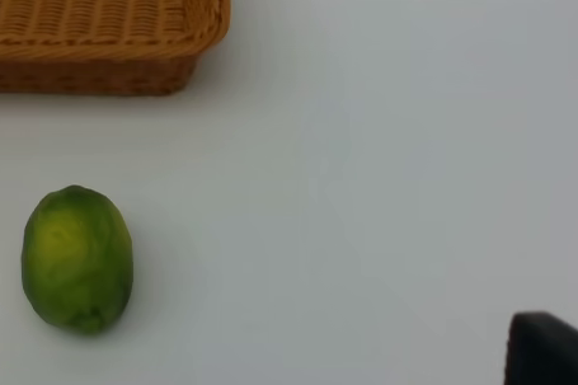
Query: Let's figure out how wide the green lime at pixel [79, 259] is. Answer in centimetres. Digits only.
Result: 6
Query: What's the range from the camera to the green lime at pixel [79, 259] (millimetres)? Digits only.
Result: 384
